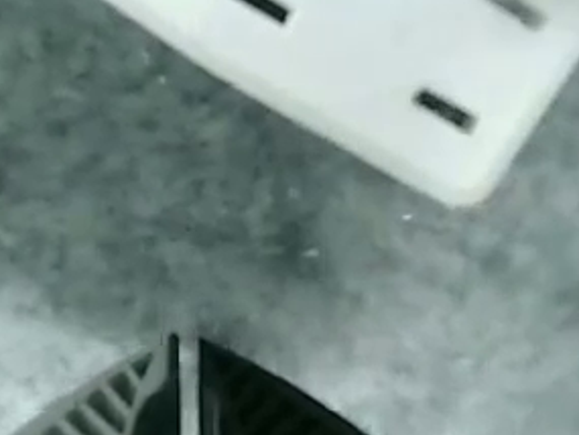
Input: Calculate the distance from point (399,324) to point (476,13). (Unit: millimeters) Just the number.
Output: 45
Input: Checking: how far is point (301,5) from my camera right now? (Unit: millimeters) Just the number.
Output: 85
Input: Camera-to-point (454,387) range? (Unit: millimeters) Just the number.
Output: 119
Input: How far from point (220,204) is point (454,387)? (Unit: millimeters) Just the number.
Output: 39
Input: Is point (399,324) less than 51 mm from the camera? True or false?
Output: false
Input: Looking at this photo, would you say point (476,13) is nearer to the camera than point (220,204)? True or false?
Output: true
